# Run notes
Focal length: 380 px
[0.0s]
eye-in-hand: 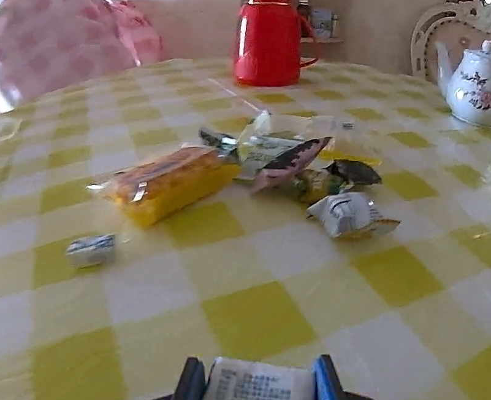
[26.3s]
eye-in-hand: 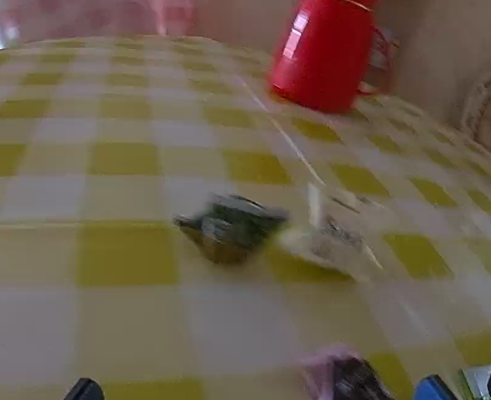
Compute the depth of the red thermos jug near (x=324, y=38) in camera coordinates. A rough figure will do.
492 mm

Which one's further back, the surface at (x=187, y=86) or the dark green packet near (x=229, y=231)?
The surface at (x=187, y=86)

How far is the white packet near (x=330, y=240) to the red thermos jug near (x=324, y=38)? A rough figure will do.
380 mm

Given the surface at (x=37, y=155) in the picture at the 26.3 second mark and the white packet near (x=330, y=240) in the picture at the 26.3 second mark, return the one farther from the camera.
The surface at (x=37, y=155) in the picture at the 26.3 second mark

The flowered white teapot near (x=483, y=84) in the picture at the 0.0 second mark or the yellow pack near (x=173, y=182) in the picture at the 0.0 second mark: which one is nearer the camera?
The yellow pack

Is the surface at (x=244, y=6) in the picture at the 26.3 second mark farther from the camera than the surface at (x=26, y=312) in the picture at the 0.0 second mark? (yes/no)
Yes

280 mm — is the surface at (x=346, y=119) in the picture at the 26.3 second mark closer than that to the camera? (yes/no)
No

